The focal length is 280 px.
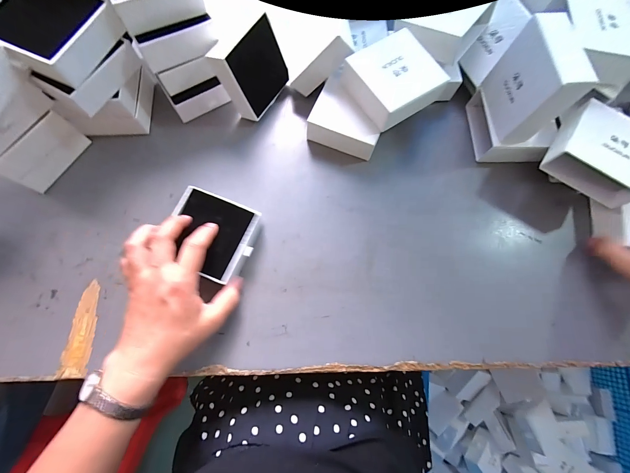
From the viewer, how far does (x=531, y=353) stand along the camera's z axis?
0.330 metres

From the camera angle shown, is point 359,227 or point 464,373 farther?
point 464,373

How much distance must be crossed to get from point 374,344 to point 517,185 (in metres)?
0.282

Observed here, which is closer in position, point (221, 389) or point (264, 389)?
point (264, 389)

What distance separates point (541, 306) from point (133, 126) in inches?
21.68

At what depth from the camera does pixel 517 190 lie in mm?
367

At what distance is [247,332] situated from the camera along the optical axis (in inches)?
12.28

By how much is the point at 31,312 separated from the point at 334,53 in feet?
1.518

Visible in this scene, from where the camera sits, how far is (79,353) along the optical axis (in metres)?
0.303

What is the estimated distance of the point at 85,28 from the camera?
0.263m

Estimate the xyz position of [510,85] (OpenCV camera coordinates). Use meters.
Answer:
(0.227, -0.176, 0.322)

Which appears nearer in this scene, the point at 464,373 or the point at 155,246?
the point at 155,246

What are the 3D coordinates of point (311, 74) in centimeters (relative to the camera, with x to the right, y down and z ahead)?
(-0.5, -21.4, 36.6)

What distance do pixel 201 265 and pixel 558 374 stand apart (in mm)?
935

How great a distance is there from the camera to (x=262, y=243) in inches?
13.33

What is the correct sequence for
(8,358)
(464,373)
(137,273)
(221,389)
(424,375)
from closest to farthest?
(137,273)
(8,358)
(221,389)
(424,375)
(464,373)

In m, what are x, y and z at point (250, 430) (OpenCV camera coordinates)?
(-0.072, 0.216, 0.308)

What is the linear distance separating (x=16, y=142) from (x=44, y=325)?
0.201 meters

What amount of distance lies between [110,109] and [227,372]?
1.115ft

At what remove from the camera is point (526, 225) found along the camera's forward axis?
362 mm

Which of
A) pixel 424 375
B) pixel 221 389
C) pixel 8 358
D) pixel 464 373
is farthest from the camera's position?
pixel 464 373

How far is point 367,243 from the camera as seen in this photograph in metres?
0.345

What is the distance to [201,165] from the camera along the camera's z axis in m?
0.368
